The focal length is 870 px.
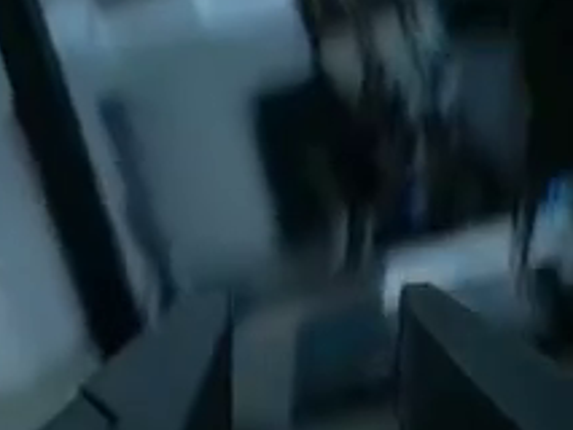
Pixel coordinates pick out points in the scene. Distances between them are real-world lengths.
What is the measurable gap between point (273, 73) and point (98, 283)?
3.993m

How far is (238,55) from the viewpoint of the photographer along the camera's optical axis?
15.009 feet

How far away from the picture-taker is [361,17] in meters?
4.518

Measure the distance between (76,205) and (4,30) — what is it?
5.73 inches

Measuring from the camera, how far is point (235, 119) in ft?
15.067

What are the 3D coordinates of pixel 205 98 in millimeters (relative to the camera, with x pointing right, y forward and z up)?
(-433, 4590, 620)

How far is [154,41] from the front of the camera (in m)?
4.579

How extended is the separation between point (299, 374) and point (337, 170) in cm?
342.1

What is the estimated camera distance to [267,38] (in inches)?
179.72

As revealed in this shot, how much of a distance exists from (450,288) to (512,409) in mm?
1159

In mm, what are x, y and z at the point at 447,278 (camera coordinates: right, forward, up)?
(224, 1256, -87)

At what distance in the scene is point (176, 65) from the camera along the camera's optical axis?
4.585 metres

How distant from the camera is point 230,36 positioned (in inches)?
179.96

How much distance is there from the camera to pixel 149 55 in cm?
458.7

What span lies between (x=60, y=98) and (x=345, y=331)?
72.6cm

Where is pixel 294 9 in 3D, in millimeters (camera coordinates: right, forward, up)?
(35, 4540, 1075)

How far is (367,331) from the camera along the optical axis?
49.31 inches
